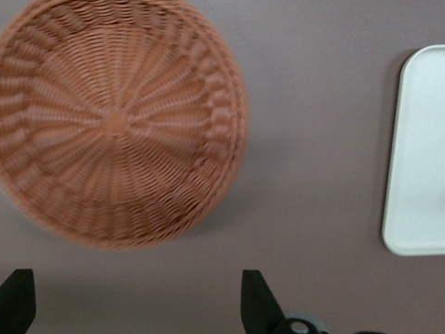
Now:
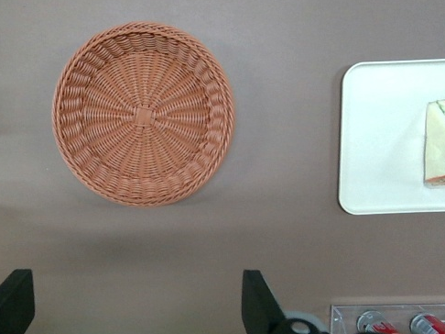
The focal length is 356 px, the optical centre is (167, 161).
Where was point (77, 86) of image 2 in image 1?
[17, 76]
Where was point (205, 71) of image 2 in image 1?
[206, 55]
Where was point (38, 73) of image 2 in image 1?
out of view
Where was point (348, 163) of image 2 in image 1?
[399, 186]
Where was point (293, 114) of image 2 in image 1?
[328, 118]
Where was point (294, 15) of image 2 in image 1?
out of view
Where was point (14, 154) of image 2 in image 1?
out of view
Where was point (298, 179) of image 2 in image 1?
[329, 207]
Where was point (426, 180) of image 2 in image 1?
out of view
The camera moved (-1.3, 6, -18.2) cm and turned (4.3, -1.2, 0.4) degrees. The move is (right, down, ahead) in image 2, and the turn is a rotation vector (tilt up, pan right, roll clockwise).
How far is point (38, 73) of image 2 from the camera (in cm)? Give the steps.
Same point in image 1: out of view, so can't triangulate
Depth ≈ 61.7 cm
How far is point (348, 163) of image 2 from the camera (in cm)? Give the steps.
Same point in image 1: (399, 186)
Lens distortion: small
Corrected for the turn = (399, 186) rotated by (-4.3, 1.2, -0.4) degrees = (412, 212)
Parallax in x = 412 - 348 = 64 px
Pixels from centre = 412 - 167 = 245 px
Depth = (focal length × move right - pixels from centre × move ahead) / parallax = (356 × (-1.3) - 245 × (-18.2)) / 64 = (-462.8 - (-4459)) / 64 = 3996.2 / 64 = 62.4 cm
